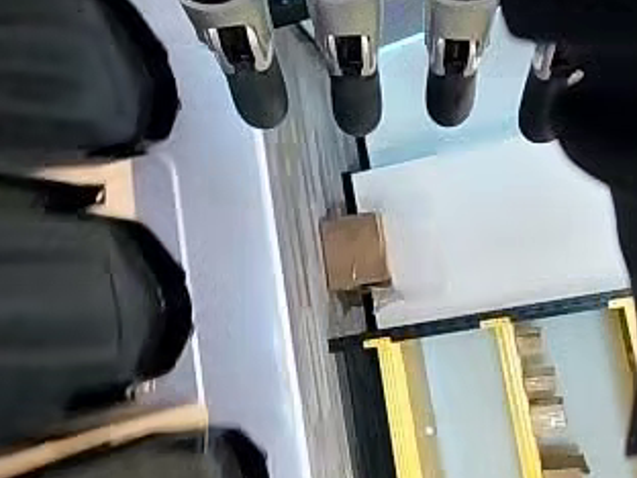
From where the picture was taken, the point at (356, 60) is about 18 cm away.
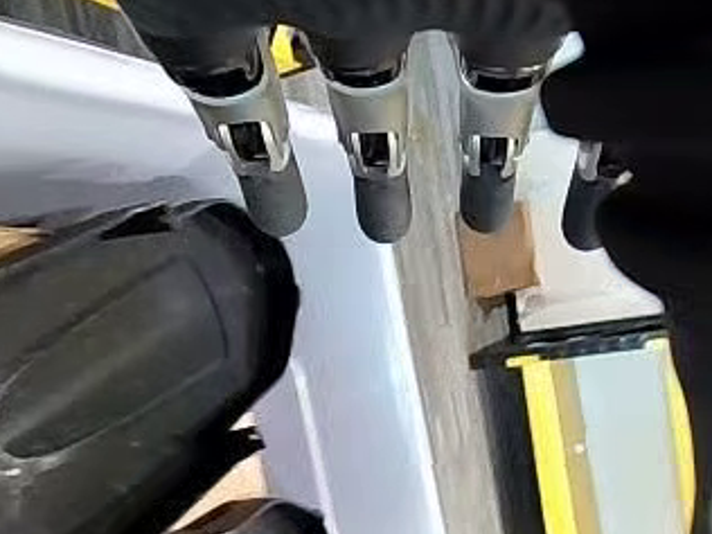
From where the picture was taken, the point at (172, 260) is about 44 cm away.
